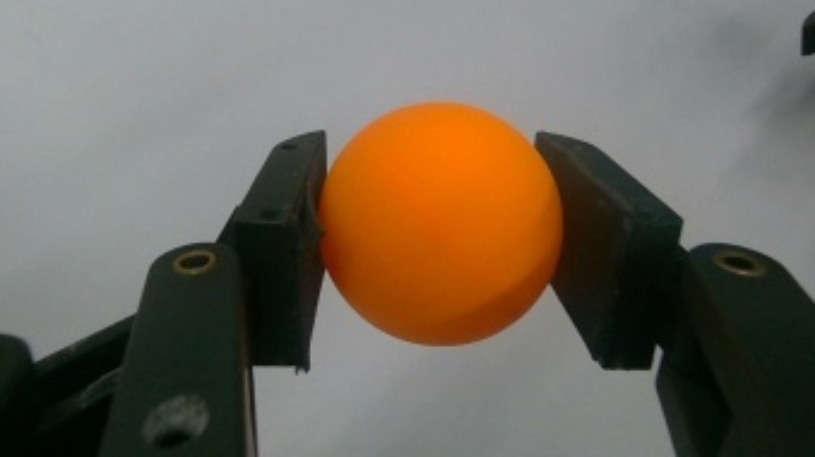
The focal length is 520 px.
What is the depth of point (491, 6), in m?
0.315
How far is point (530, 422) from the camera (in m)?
0.197
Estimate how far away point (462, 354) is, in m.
0.207
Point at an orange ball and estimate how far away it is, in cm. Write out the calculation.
Position in the image: (438, 196)
Edge pixels: (323, 223), (561, 223)
Size in pixels = 561 - 323 = 238 px
Physical size ≈ 4.1 cm
Distance from the camera = focal length * physical size / size in pixels = 520 * 4.1 / 238 = 9.0 cm
